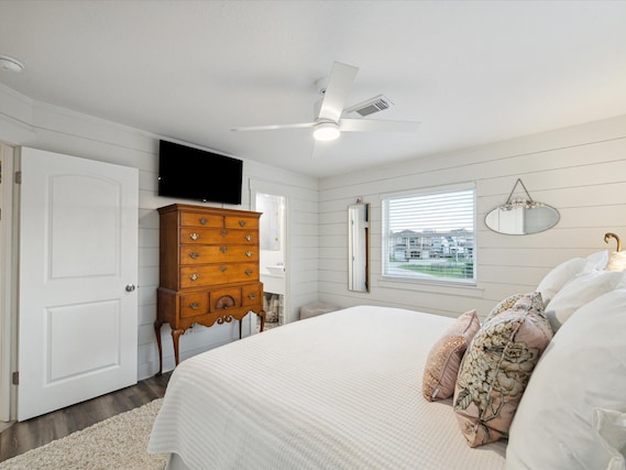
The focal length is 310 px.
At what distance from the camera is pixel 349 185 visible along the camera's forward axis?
4.65m

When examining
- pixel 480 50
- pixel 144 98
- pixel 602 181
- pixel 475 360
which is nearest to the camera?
pixel 475 360

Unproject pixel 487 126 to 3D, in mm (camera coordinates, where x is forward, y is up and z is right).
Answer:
(2923, 1028, 1647)

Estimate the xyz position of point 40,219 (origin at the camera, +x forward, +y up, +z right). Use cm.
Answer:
(234, 12, -212)

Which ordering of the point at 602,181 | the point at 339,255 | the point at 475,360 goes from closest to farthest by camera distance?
the point at 475,360 → the point at 602,181 → the point at 339,255

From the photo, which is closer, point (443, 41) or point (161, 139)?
point (443, 41)

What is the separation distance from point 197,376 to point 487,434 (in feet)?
3.94

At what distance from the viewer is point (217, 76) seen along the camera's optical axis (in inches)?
81.3

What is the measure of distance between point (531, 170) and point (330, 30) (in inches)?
104

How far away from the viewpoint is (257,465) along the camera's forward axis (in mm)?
1070

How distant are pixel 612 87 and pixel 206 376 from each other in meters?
3.27

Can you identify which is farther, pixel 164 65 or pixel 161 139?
pixel 161 139

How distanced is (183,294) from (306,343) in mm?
1566

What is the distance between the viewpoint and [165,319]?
2947 mm

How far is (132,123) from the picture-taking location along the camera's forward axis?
9.31ft

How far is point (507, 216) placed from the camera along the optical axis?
3256mm

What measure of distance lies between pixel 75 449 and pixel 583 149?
15.3 ft

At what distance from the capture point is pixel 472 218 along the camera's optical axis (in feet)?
11.7

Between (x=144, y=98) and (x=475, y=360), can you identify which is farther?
(x=144, y=98)

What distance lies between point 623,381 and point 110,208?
3.26m

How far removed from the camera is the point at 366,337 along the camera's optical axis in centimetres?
200

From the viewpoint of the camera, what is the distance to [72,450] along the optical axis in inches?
75.9

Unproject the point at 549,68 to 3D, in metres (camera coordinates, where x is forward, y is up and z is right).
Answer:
(2.00, 1.07, 1.52)
